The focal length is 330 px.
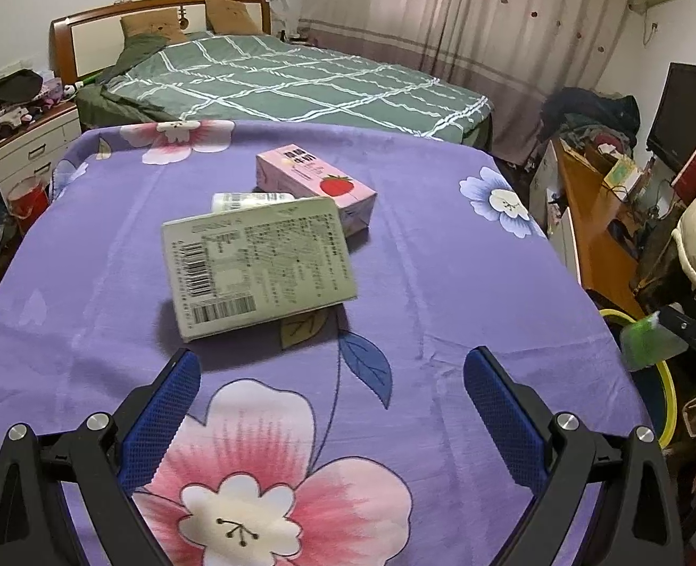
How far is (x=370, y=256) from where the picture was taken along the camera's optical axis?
0.283 metres

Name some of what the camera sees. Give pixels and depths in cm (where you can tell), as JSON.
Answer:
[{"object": "white bottle", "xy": [251, 202]}, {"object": "nightstand", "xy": [33, 152]}, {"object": "purple flowered cloth", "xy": [438, 259], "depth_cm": 29.8}, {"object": "wooden desk", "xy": [597, 227], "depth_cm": 86.0}, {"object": "red bucket", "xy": [28, 203]}, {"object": "green checked bed", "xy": [289, 83], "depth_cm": 123.3}]

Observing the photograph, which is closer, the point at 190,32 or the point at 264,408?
the point at 264,408

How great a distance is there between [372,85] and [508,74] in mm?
1637

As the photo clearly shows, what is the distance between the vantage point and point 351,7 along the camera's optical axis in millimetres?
2303

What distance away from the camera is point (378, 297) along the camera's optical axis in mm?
252

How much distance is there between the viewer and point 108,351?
6.78 inches

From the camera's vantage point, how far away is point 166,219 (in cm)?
26.9

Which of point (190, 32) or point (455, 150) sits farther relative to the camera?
point (190, 32)

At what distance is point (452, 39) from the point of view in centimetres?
215.4

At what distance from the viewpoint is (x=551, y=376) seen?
226 mm

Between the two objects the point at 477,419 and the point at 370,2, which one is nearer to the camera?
the point at 477,419

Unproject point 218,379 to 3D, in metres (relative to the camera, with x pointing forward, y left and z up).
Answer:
(0.183, 0.077, -0.060)

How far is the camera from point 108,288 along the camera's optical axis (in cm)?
20.4

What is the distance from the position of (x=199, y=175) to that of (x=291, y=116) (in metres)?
0.715

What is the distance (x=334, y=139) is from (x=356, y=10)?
3.047 meters

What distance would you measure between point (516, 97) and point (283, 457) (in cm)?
298.1

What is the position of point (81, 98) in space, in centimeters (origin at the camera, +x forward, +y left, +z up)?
(108.5, 140.2, 96.1)
